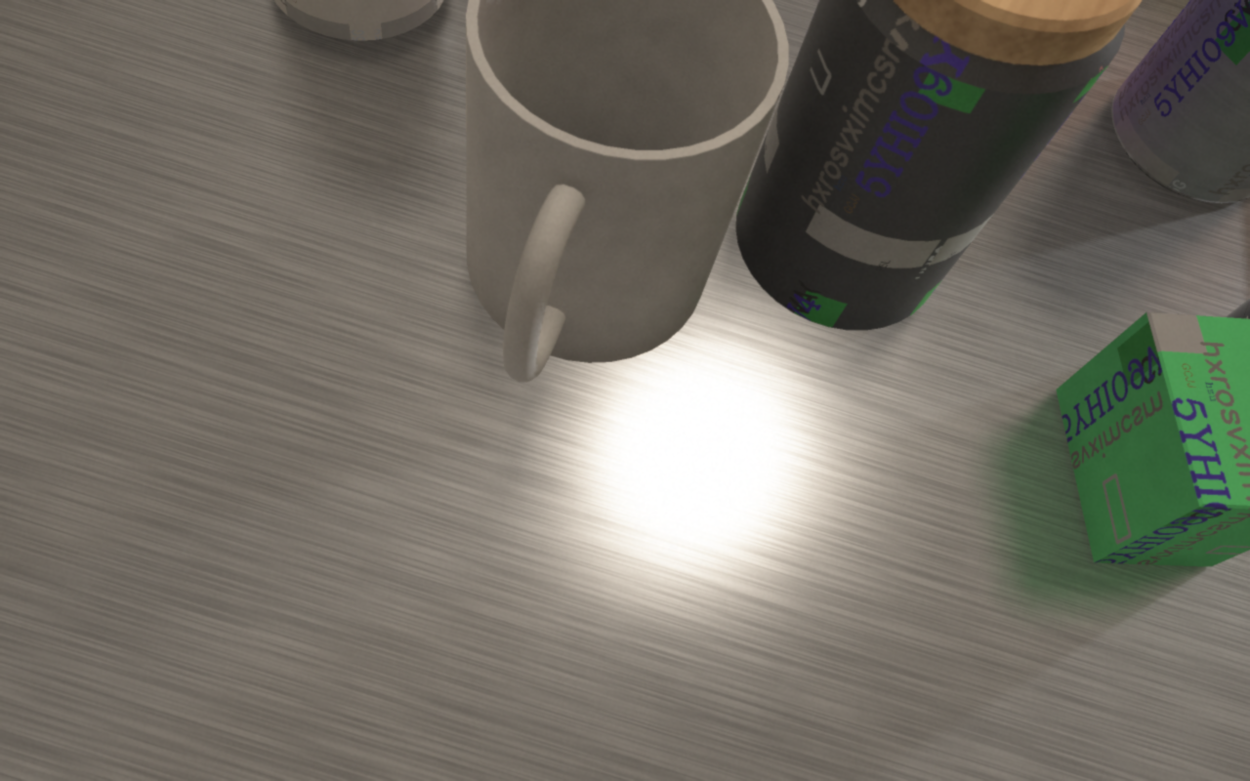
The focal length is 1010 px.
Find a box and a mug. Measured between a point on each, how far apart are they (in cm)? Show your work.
Box: at (1164, 441), depth ≈ 31.6 cm
Mug: at (612, 193), depth ≈ 27.2 cm
Difference in the image plane ≈ 18.5 cm
Depth difference = 31.6 - 27.2 = 4.4 cm
Distance = √(difference in the image plane² + depth difference²) = √(18.5² + 4.4²) = 19.0 cm
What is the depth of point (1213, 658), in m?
0.341
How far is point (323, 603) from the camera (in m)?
0.309
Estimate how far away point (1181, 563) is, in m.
0.351
